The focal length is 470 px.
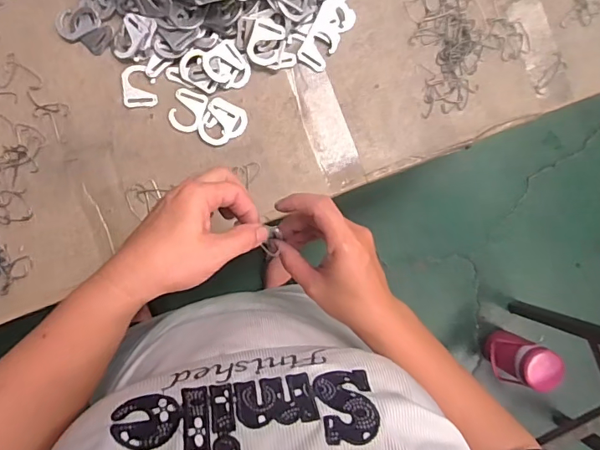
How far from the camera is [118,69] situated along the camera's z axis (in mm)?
493

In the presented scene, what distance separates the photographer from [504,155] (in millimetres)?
1362

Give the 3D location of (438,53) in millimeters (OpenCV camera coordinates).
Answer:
(159, -197, 538)

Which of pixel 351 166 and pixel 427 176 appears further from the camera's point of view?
pixel 427 176

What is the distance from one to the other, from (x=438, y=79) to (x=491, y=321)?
1.033 meters

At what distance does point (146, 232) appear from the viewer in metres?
0.317

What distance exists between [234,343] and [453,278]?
107.9 centimetres

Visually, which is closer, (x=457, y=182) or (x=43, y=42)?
(x=43, y=42)

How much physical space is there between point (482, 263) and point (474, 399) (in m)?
1.091

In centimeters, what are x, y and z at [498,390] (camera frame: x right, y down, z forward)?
(57.0, 47.4, 136.9)

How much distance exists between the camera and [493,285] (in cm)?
141.8

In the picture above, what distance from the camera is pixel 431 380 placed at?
1.277ft

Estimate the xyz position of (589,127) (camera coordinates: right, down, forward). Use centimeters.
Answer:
(86.2, -29.0, 139.9)

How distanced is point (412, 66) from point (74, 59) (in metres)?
0.366

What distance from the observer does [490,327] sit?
137.6 centimetres

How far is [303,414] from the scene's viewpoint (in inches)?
11.22

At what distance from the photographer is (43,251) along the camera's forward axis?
19.30 inches

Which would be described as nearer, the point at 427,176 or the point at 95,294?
the point at 95,294

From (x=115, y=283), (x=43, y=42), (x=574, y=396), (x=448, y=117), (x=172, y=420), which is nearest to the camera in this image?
(x=172, y=420)

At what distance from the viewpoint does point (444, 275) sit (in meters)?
1.340

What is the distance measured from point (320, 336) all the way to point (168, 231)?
173 mm

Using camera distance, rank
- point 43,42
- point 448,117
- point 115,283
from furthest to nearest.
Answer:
point 448,117
point 43,42
point 115,283

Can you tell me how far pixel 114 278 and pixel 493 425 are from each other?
31.9cm
